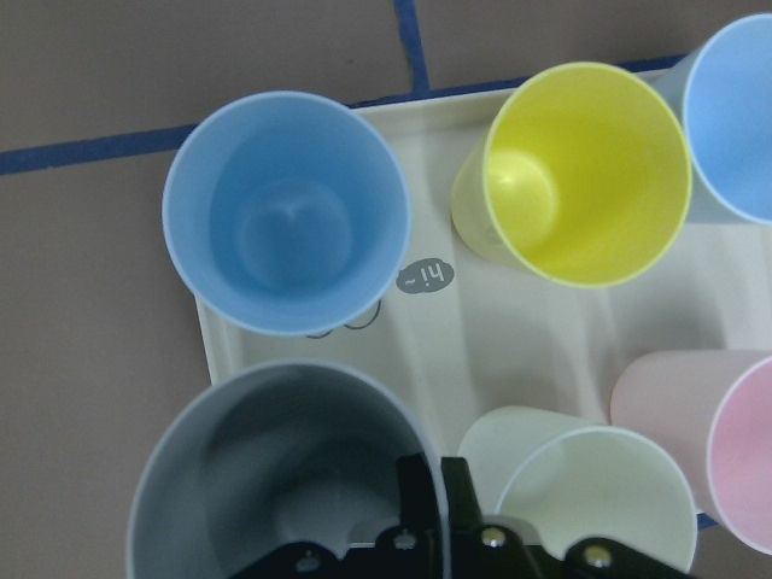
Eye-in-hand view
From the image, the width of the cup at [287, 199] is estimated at 7 cm.
